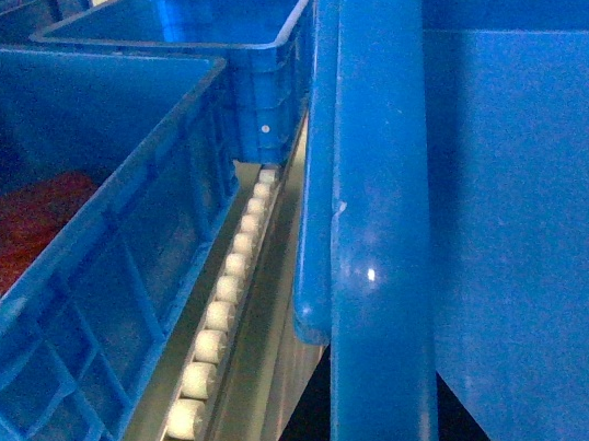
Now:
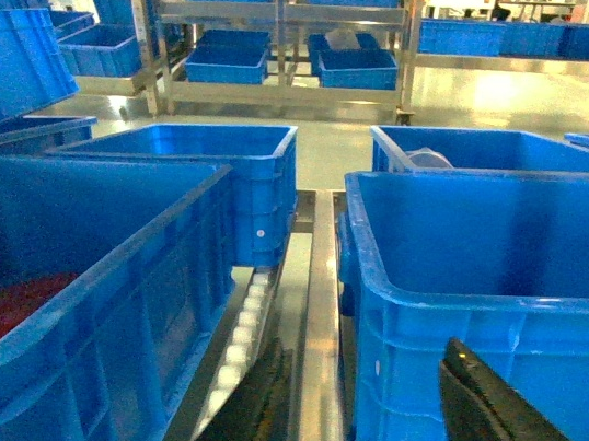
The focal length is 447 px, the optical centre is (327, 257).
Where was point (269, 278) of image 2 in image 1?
[276, 175]
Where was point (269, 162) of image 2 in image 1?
[270, 52]
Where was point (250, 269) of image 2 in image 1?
[256, 166]
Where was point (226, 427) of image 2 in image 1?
on the gripper
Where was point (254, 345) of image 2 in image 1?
[254, 252]
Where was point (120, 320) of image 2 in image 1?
[100, 270]
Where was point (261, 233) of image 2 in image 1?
[266, 129]
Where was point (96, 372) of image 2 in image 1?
[80, 325]
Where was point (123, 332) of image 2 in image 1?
[105, 279]
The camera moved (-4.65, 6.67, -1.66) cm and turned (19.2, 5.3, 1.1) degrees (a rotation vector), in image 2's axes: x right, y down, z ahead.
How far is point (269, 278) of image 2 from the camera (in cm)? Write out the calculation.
Same point in image 1: (276, 175)
Lens distortion: small
Corrected for the turn = (276, 175) rotated by (-19.2, -5.3, -1.1) degrees = (233, 328)
Shift in y = 328 − 278 = 50 px
Pixels from centre = 328 − 257 = 71 px
Depth = (focal length × move down − pixels from centre × move ahead) ÷ shift = (447 × 6.67 − 71 × (-1.66)) ÷ 50 = (2981.49 − (-117.86)) ÷ 50 = 3099.35 ÷ 50 = 62.0 cm
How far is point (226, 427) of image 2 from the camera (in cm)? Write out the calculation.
Same point in image 1: it moves with the camera, so can't triangulate
Estimated depth ≈ 7.3 cm
